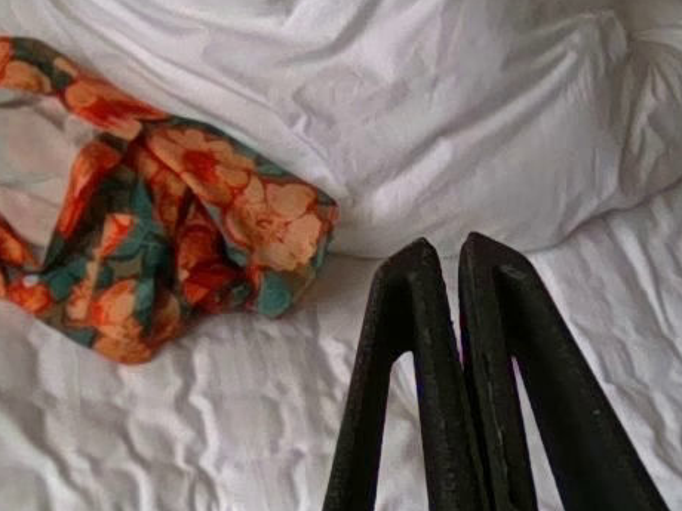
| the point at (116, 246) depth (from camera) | 799 mm. |
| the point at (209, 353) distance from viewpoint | 839 mm. |
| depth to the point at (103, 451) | 743 mm. |
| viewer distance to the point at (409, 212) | 924 mm. |
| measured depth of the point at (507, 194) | 953 mm. |
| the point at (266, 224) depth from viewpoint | 839 mm. |
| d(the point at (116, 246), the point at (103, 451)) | 169 mm. |
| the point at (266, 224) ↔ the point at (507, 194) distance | 259 mm. |
